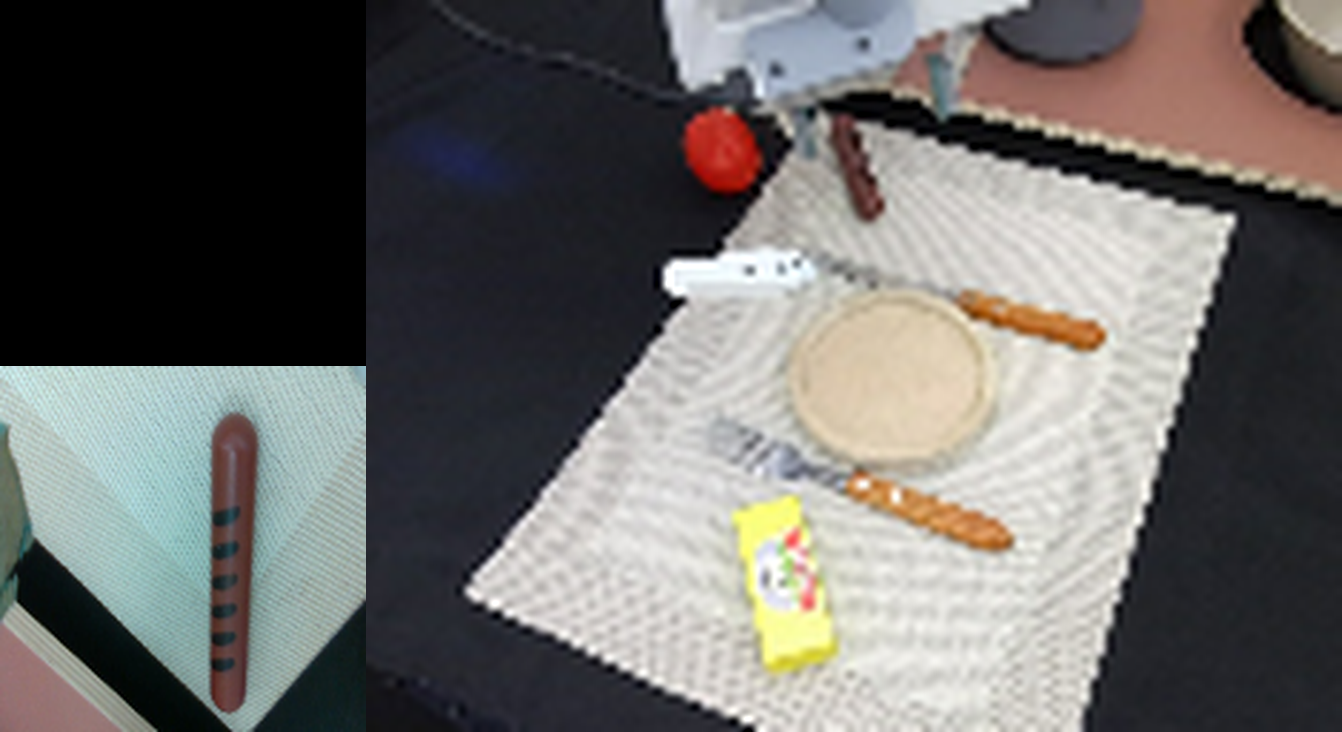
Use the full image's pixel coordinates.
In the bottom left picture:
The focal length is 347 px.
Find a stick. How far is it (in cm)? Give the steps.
Location: (233, 567)
Edge pixels: (212, 563), (250, 563)
Size in pixels = 250 - 212 = 38 px
True size ≈ 1.6 cm
Distance = focal length · true size / size in pixels = 347 · 1.6 / 38 = 14.6 cm
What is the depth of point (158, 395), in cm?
14.9
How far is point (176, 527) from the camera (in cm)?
16.2
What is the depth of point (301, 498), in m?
0.159
